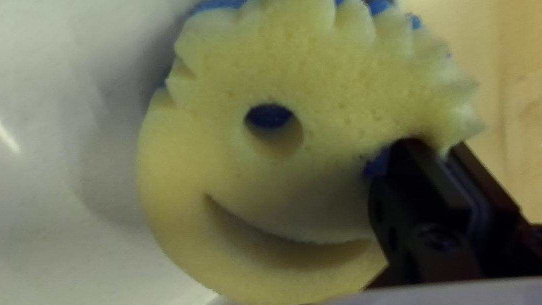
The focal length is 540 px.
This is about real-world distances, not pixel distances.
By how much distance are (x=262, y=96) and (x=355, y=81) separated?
0.024 metres

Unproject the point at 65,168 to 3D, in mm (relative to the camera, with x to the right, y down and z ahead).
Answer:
(-73, 6, 182)

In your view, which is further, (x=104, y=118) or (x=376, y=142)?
(x=104, y=118)

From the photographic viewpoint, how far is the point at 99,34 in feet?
0.546

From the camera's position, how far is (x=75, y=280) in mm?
203

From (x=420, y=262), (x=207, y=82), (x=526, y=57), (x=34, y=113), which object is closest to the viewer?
(x=420, y=262)

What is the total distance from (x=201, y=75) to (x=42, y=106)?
6.2 cm

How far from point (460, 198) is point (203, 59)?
0.235 ft

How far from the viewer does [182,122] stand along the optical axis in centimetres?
15.1

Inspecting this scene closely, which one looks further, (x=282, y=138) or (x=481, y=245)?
(x=282, y=138)

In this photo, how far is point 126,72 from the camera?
0.175 metres

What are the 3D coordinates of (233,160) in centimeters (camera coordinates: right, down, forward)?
(-1.1, 0.2, 15.6)

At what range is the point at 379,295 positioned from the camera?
0.079 metres

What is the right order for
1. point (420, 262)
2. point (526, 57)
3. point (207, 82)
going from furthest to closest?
point (526, 57) > point (207, 82) > point (420, 262)

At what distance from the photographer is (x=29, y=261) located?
19.2 cm

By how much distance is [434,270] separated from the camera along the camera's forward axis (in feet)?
0.347

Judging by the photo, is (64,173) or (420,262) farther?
(64,173)

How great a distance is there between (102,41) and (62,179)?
5.2 cm

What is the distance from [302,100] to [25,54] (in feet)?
0.289

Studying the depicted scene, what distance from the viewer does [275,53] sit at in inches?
5.49

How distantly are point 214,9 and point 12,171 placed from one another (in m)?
0.091

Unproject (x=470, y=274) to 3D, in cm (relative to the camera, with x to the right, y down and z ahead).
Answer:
(3.7, 2.3, 10.5)

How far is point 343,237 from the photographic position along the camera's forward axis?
0.166 meters
